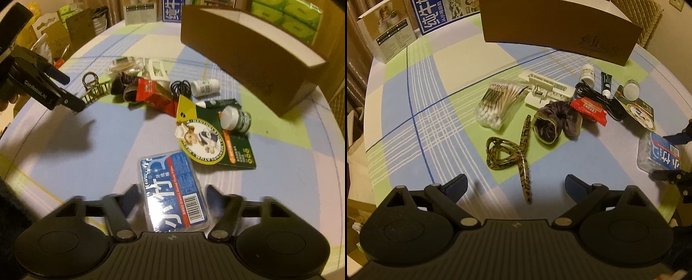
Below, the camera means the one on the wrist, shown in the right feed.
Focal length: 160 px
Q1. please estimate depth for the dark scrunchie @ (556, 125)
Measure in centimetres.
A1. Relative to the camera, the dark scrunchie @ (556, 125) sits at a depth of 17.1 cm.

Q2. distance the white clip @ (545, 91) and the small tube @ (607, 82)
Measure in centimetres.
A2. The vector from the white clip @ (545, 91) to the small tube @ (607, 82) has a length of 13.6 cm.

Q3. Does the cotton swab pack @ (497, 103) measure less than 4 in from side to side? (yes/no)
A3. yes

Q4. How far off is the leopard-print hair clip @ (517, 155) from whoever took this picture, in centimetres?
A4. Along the camera's viewing axis, the leopard-print hair clip @ (517, 155) is 17.3 cm out.

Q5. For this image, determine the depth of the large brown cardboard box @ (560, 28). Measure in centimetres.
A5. The large brown cardboard box @ (560, 28) is at a depth of 26.3 cm.

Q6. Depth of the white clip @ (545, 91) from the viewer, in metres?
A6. The white clip @ (545, 91) lies at roughly 0.212 m from the camera.

